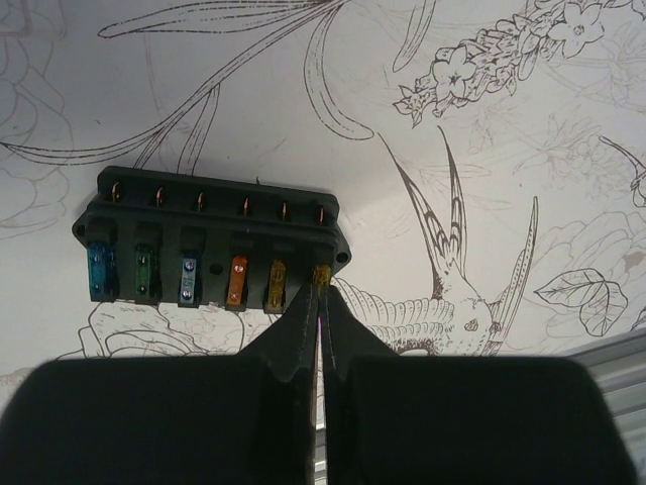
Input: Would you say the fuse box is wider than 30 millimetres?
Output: yes
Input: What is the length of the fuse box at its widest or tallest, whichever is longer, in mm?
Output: Looks like 106 millimetres.
